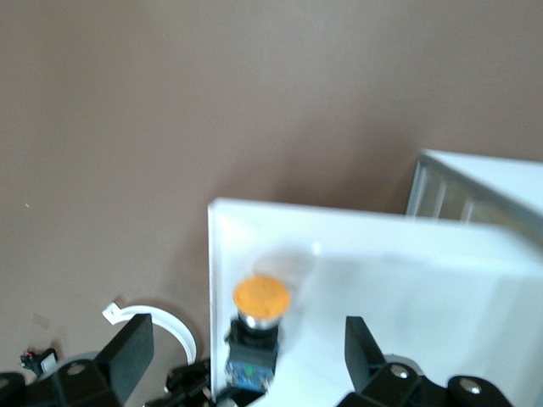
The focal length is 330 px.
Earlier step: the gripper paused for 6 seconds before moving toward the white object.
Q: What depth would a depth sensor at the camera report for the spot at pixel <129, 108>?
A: 42.2 cm
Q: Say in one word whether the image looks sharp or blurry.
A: Blurry
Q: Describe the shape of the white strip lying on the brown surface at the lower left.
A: Curved, like a hook
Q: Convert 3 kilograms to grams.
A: 3,000 grams
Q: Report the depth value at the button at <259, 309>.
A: 21.6 cm
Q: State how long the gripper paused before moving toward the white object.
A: The gripper paused for 6 seconds.
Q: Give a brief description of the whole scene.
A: A plain brown surface fills much of the view, with a white, box-like object at the lower right and another pale object behind it. A part with a round orange cap and a dark body stands against the white object, and a curved white strip lies to its left. Black gripper fingers reach in from the bottom edge.
